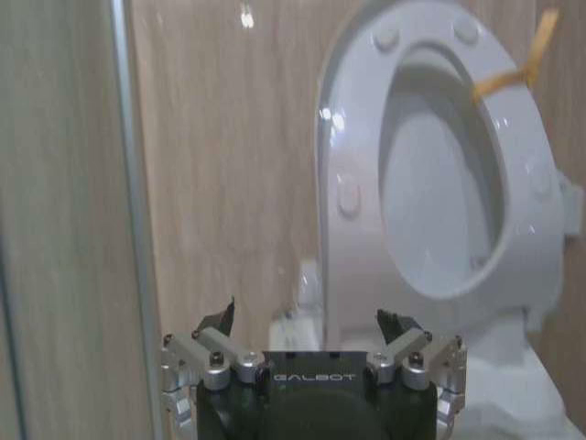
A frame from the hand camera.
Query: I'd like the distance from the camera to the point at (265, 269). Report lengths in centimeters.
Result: Roughly 75.1 centimeters
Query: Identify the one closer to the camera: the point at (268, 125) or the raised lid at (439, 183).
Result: The raised lid at (439, 183)
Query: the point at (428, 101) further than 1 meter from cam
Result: No
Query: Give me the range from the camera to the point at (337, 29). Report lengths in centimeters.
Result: Roughly 76.2 centimeters
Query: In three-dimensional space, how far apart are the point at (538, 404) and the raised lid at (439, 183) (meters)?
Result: Roughly 0.283 meters
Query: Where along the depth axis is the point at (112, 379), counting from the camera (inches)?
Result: Roughly 27.4 inches
